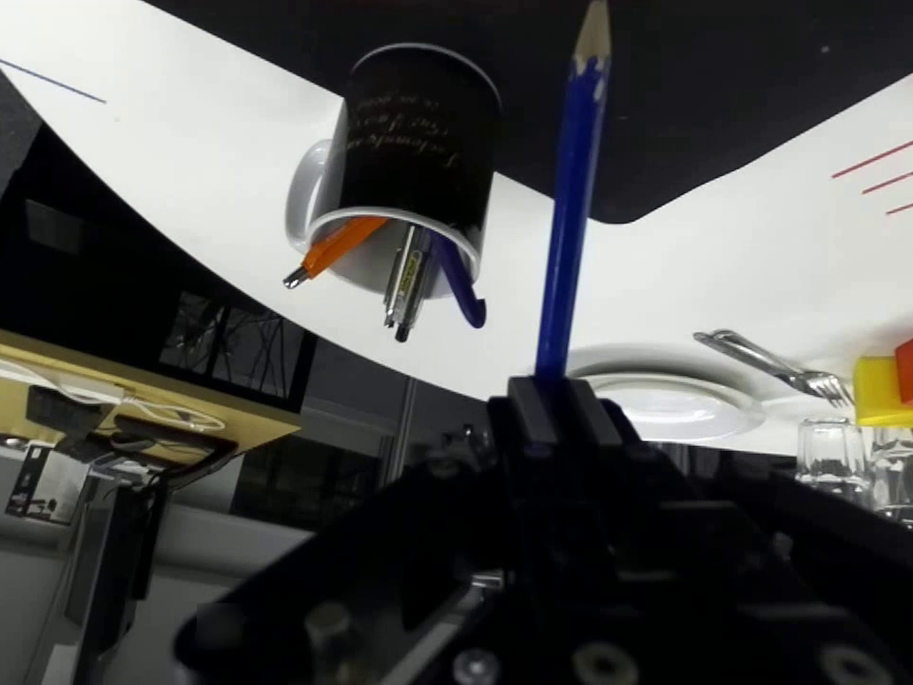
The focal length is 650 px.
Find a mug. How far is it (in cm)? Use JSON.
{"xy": [400, 167], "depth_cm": 29.5}
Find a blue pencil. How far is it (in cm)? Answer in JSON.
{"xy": [557, 305], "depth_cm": 15.5}
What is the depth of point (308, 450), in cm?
427.0
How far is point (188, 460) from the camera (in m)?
1.83
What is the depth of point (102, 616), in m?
1.21
